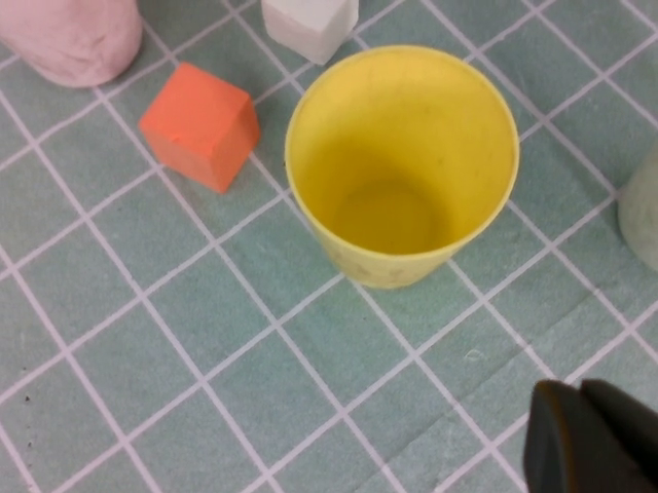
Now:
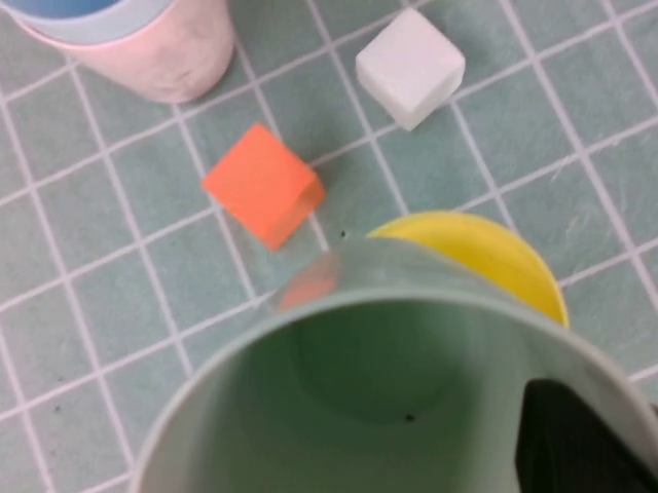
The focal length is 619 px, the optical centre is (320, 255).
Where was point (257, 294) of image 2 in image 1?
[215, 236]
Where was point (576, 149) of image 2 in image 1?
[470, 50]
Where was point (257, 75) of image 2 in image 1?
[171, 48]
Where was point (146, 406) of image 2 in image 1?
[123, 371]
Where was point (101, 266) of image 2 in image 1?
[49, 248]
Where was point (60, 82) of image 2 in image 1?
out of view
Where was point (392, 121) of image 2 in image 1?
[306, 61]
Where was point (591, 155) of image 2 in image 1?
[485, 52]
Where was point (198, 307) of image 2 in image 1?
[158, 263]
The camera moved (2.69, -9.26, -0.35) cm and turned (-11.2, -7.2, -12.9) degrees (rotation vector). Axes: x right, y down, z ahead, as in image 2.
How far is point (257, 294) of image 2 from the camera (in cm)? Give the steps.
In image 1: (215, 236)
Lens distortion: small
With the camera's turn undone = (215, 236) rotated by (11.2, 7.2, 12.9) degrees = (312, 100)
Parallax in y = 100 − 294 = -194 px
Pixels from centre = 100 − 255 = -155 px
Depth = (focal length × move down − pixels from centre × move ahead) / parallax = (619 × (-9.26) − (-155) × (-0.35)) / (-194) = (-5731.94 − 54.25) / (-194) = -5786.19 / (-194) = 29.8 cm
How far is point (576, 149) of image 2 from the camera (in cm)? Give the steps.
In image 1: (470, 50)
Lens distortion: small
With the camera's turn undone = (470, 50) rotated by (11.2, 7.2, 12.9) degrees = (636, -53)
Parallax in y = -53 − 149 = -202 px
Pixels from centre = -53 − 255 = -308 px
Depth = (focal length × move down − pixels from centre × move ahead) / parallax = (619 × (-9.26) − (-308) × (-0.35)) / (-202) = (-5731.94 − 107.8) / (-202) = -5839.74 / (-202) = 28.9 cm
